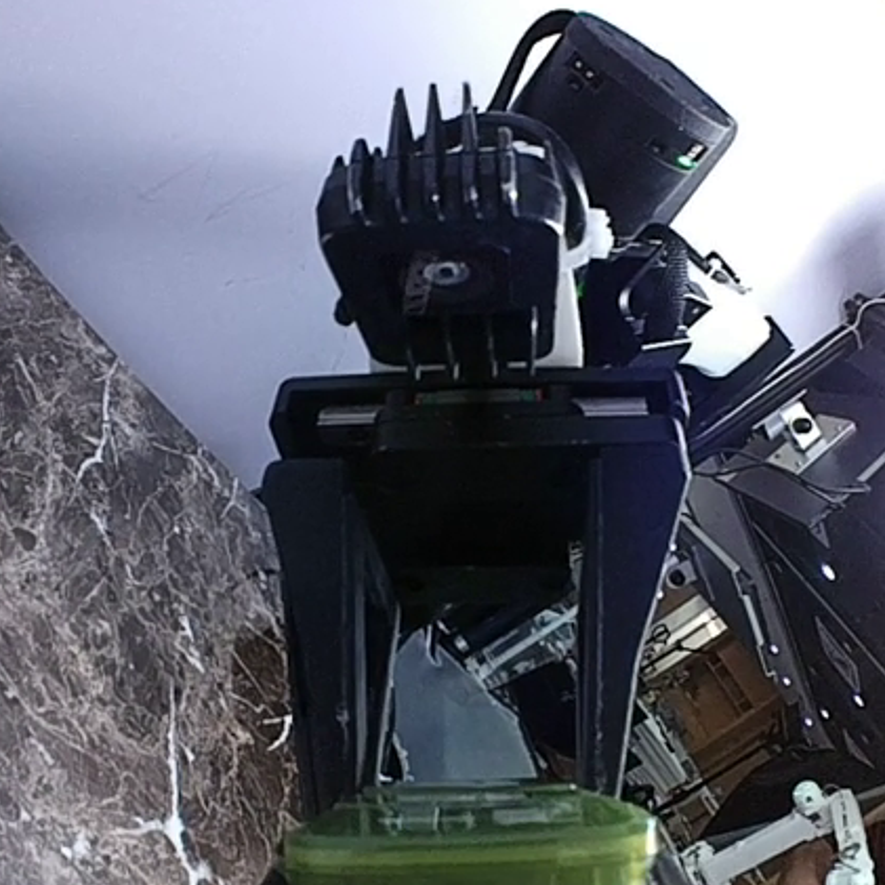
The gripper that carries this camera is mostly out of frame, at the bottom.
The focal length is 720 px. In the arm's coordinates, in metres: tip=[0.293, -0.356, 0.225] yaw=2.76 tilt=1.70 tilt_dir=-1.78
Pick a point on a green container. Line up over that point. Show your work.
Green container: at (499, 883)
Spot straight below the gripper: (472, 864)
Error right in the picture ≈ -0.013 m (measured in the arm's xy plane; from this camera angle, the point appears right of the landing spot)
Error up in the picture ≈ -0.024 m
Picture right, in the arm's axes = (cos(yaw), sin(yaw)) = (cos(2.76), sin(2.76)) = (-0.928, 0.372)
Picture up, in the arm's axes = (-sin(yaw), cos(yaw)) = (-0.372, -0.928)
Move = error right × picture right + error up × picture up = -0.013 × (-0.928, 0.372) + (-0.024) × (-0.372, -0.928) = (0.021, 0.017) m
New position = tip + move = (0.293, -0.356) + (0.021, 0.017) = (0.314, -0.339) m
Distance to move = √(0.021² + 0.017²) = 0.027 m
Lined up already (within 0.02 m)? 0.027 ≥ 0.02, so no
